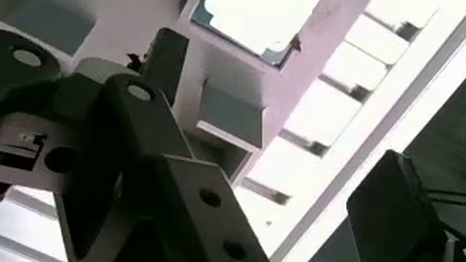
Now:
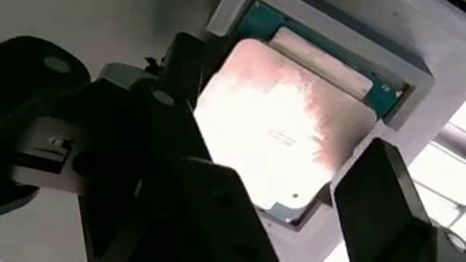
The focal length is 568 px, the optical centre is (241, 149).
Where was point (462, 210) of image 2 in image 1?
[388, 68]
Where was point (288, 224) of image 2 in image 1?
[274, 66]
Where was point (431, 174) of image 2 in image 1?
[364, 38]
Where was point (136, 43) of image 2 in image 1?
out of view
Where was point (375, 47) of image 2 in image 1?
out of view
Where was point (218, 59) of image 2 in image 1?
out of view
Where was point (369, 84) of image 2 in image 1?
out of view
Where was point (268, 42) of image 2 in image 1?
out of view
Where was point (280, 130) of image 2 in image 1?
out of view
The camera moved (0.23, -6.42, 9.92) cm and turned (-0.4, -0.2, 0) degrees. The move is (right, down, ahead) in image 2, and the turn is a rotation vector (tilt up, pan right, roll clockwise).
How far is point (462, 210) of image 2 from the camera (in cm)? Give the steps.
Match in image 1: (388, 68)
Lens distortion: small
Without the rotation = (388, 68) rotated by (0.4, 0.2, 0) degrees = (390, 64)
Shift in y = 64 − 210 = -146 px
Pixels from centre = 64 − 149 = -85 px
Depth = (focal length × move down − pixels from centre × move ahead) ÷ shift = (568 × (-6.42) − (-85) × 9.92) ÷ (-146) = (-3646.56 − (-843.2)) ÷ (-146) = -2803.36 ÷ (-146) = 19.2 cm
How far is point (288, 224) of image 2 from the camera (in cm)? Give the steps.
Match in image 1: (274, 66)
Lens distortion: small
Without the rotation = (274, 66) rotated by (0.4, 0.2, 0) degrees = (276, 62)
Shift in y = 62 − 224 = -162 px
Pixels from centre = 62 − 149 = -87 px
Depth = (focal length × move down − pixels from centre × move ahead) ÷ shift = (568 × (-6.42) − (-87) × 9.92) ÷ (-162) = (-3646.56 − (-863.04)) ÷ (-162) = -2783.52 ÷ (-162) = 17.2 cm
